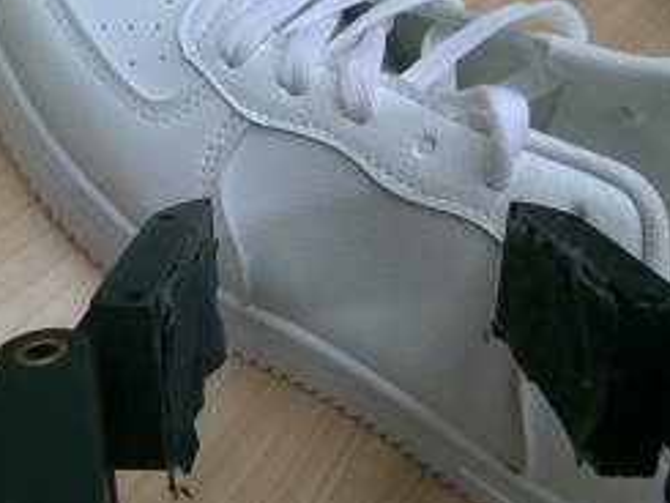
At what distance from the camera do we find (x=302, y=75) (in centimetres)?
13.0

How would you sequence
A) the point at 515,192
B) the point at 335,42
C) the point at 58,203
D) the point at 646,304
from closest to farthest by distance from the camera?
the point at 646,304
the point at 515,192
the point at 335,42
the point at 58,203

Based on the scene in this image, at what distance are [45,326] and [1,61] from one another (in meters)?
0.072

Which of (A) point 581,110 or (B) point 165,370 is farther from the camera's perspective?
(A) point 581,110

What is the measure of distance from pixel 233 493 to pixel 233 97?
0.104 m

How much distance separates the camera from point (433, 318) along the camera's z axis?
0.137m

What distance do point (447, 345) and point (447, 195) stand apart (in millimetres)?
36

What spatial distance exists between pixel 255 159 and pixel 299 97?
1.7 centimetres

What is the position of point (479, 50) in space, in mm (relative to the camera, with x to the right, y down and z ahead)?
(34, -47, 141)

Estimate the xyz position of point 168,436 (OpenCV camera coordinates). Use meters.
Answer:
(-0.022, 0.024, 0.076)

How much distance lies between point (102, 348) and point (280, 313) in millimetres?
80

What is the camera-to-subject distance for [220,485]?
16.0 cm

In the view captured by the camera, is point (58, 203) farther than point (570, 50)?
Yes

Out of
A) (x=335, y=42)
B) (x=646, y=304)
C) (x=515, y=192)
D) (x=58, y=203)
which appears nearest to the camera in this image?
(x=646, y=304)

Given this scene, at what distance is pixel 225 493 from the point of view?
15.9 cm

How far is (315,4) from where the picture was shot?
144 millimetres

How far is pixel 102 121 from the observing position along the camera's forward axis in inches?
5.54

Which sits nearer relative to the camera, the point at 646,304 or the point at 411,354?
the point at 646,304

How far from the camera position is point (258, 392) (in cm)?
17.4

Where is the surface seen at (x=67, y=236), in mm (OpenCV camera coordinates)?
(-79, -4, 170)

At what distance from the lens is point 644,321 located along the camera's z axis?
0.072 metres

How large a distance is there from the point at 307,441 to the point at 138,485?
4.9 centimetres

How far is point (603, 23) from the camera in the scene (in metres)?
0.332
